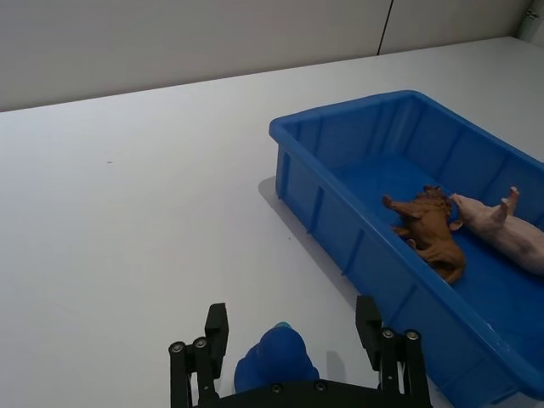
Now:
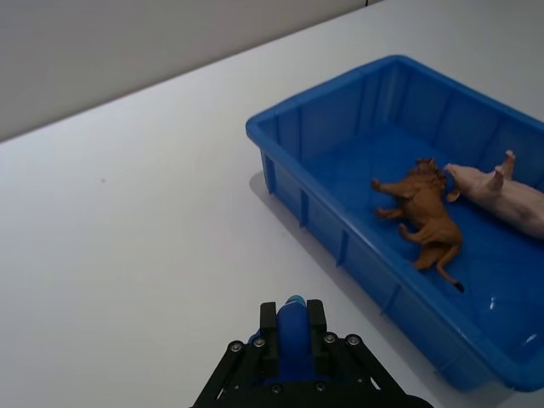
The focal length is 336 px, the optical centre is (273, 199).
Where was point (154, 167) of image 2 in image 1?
[163, 159]
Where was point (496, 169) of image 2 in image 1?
[503, 201]
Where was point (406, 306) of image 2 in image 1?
[417, 314]
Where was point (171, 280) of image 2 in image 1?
[169, 266]
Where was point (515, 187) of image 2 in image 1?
[517, 222]
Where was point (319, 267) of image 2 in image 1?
[323, 274]
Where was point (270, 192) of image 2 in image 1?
[279, 197]
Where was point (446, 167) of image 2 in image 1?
[452, 196]
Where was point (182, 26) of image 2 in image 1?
[208, 37]
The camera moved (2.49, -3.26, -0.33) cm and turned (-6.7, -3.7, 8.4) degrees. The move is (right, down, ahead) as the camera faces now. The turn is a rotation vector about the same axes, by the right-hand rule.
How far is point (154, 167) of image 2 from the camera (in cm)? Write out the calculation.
Same point in image 1: (163, 159)
Lens distortion: small
Corrected for the turn = (163, 159) rotated by (6.7, 3.7, -8.4) degrees = (177, 135)
Parallax in y = 135 − 167 = -32 px
Pixels from centre = 135 − 199 = -64 px
Depth = (focal length × move down − pixels from centre × move ahead) ÷ parallax = (336 × (-3.26) − (-64) × (-0.33)) ÷ (-32) = (-1095.36 − 21.12) ÷ (-32) = -1116.48 ÷ (-32) = 34.9 cm
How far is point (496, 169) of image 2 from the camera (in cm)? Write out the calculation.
Same point in image 1: (503, 201)
Lens distortion: small
Corrected for the turn = (503, 201) rotated by (6.7, 3.7, -8.4) degrees = (534, 123)
Parallax in y = 123 − 169 = -46 px
Pixels from centre = 123 − 199 = -76 px
Depth = (focal length × move down − pixels from centre × move ahead) ÷ parallax = (336 × (-3.26) − (-76) × (-0.33)) ÷ (-46) = (-1095.36 − 25.08) ÷ (-46) = -1120.44 ÷ (-46) = 24.4 cm
